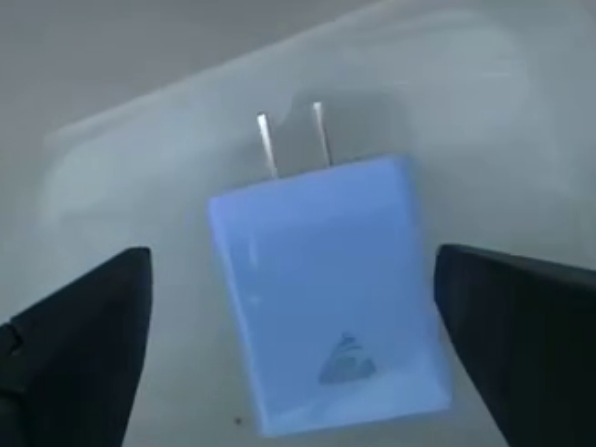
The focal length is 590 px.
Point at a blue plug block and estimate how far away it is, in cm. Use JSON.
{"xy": [314, 230], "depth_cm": 12.5}
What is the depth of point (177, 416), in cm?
16.0
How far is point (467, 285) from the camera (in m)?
0.097
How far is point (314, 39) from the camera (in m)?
0.154
